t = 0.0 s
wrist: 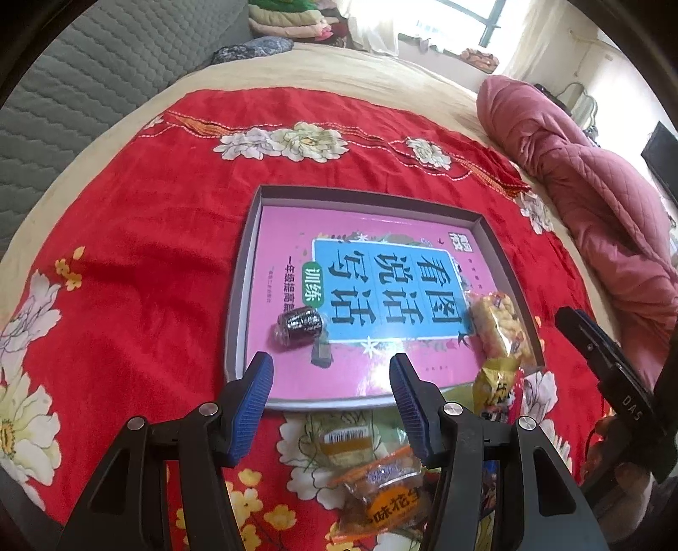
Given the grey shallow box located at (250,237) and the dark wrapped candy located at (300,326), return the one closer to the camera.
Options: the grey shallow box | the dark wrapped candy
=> the dark wrapped candy
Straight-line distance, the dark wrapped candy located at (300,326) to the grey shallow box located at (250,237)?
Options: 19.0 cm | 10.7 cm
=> 10.7 cm
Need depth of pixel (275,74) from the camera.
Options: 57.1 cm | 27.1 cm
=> 57.1 cm
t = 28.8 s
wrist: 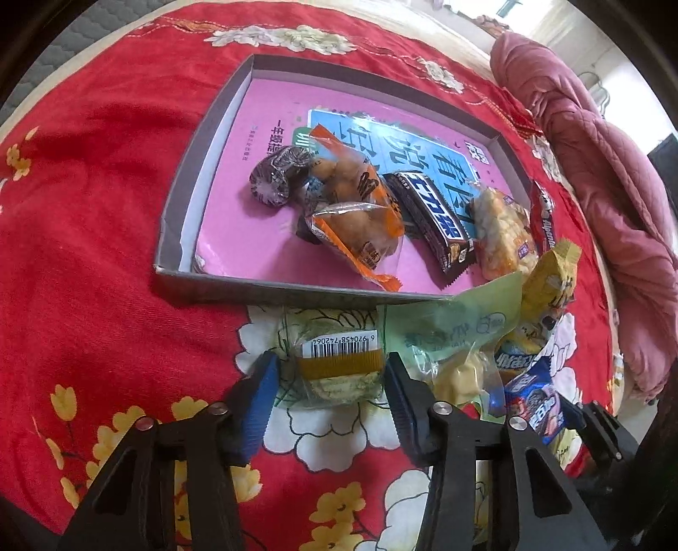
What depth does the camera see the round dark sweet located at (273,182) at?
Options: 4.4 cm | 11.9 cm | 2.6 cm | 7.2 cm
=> 11.9 cm
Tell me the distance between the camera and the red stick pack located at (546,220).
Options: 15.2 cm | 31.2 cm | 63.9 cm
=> 15.2 cm
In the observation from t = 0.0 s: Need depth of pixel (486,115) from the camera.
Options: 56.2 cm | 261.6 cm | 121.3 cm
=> 56.2 cm
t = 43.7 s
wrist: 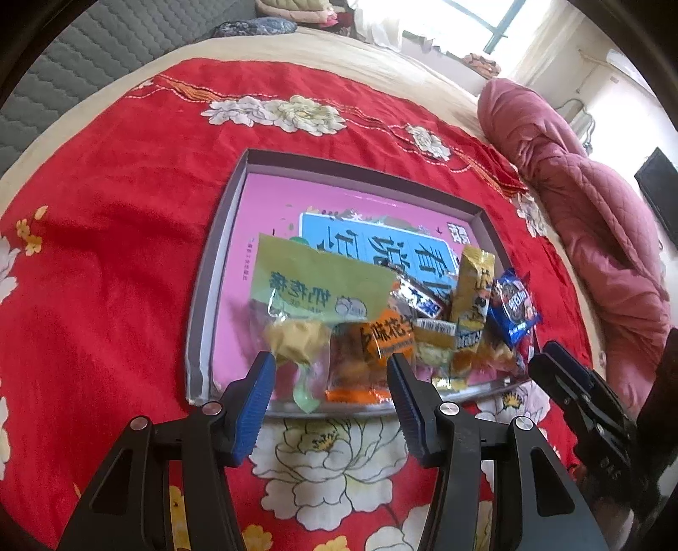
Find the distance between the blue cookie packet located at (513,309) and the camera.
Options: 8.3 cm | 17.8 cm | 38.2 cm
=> 17.8 cm
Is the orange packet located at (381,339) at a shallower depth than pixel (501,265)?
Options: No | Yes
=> Yes
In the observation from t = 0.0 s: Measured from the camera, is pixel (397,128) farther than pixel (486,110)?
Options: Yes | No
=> No
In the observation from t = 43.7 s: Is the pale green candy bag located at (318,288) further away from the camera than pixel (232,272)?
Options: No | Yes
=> No
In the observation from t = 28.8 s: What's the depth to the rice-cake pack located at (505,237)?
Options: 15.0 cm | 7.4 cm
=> 15.0 cm
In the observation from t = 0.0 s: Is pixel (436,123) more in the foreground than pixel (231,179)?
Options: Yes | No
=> No
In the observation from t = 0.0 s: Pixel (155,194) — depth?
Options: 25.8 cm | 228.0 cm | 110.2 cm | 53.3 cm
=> 25.8 cm
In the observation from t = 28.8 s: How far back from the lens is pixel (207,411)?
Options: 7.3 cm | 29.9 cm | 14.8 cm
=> 7.3 cm
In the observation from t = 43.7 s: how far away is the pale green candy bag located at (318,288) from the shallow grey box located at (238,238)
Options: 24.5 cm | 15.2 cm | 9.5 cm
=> 9.5 cm
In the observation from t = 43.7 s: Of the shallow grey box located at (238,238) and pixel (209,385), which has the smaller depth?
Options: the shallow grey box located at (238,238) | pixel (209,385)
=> pixel (209,385)
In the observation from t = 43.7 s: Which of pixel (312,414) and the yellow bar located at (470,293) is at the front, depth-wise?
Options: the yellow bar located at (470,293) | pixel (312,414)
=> pixel (312,414)
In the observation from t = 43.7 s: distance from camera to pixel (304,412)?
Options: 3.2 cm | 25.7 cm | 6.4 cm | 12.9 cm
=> 12.9 cm
